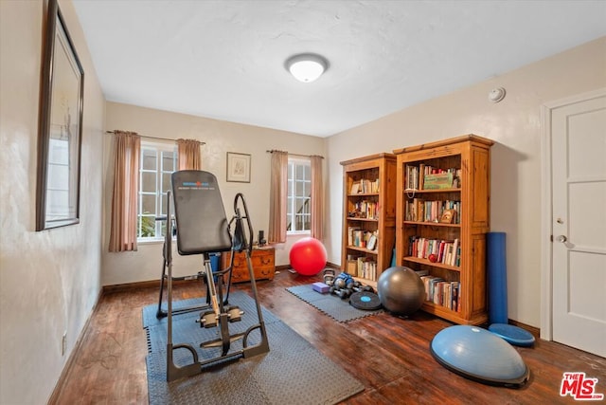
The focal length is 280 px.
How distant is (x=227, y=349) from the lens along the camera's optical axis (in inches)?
83.4

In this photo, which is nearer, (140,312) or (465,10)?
(465,10)

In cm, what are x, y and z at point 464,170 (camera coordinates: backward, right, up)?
(-285, 163, 33)

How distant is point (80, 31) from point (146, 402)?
8.91 feet

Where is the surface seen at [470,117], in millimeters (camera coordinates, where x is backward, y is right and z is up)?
(-3211, 1903, 970)

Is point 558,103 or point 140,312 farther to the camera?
point 140,312

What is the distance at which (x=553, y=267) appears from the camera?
2.54m

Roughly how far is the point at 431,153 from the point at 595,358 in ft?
7.24

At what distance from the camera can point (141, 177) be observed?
415 centimetres

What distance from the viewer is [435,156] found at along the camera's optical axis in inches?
123

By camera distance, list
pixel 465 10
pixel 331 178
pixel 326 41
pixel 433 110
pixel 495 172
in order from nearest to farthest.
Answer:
pixel 465 10, pixel 326 41, pixel 495 172, pixel 433 110, pixel 331 178

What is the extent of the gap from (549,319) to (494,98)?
7.17ft

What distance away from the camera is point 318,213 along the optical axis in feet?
17.6

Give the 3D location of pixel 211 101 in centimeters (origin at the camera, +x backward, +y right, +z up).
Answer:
(-379, -123, 135)

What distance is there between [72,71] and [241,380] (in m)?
2.41

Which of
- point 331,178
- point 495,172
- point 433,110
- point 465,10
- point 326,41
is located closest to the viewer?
point 465,10

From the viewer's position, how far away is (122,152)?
12.4 feet

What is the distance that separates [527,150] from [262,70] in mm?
2733

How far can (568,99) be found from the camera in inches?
96.7

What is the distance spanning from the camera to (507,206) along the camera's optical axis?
2869mm

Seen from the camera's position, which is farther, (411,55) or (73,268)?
(411,55)

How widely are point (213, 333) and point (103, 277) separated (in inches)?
84.9

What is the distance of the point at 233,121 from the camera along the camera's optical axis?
467 centimetres
